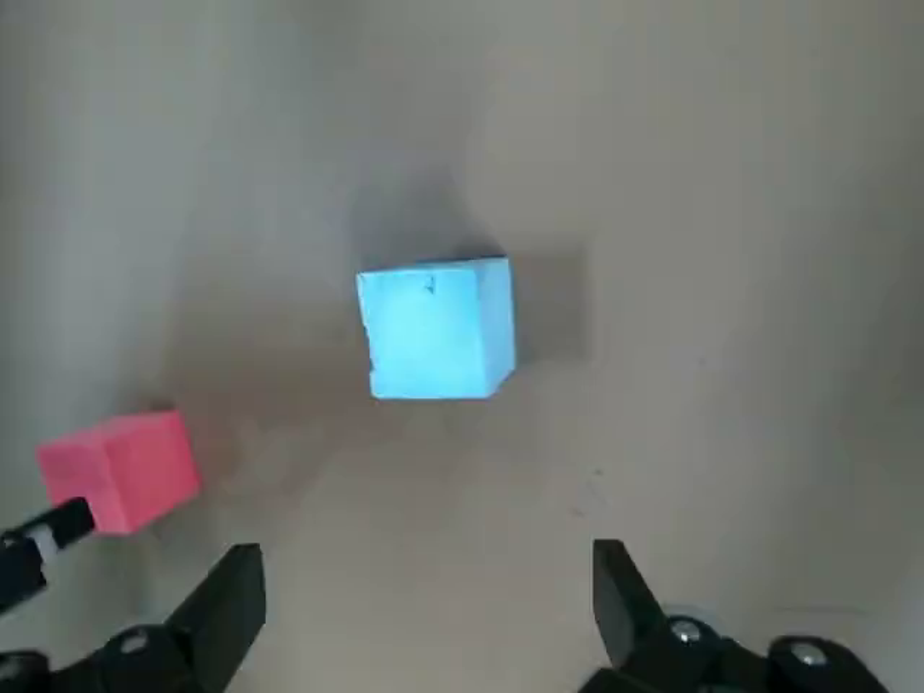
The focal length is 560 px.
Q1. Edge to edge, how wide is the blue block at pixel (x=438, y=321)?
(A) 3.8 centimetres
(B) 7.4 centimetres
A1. B

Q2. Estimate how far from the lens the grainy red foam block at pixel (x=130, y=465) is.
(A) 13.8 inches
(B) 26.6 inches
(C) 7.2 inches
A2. A

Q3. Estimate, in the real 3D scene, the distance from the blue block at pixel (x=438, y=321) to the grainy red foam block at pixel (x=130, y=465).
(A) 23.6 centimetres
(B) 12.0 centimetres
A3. A

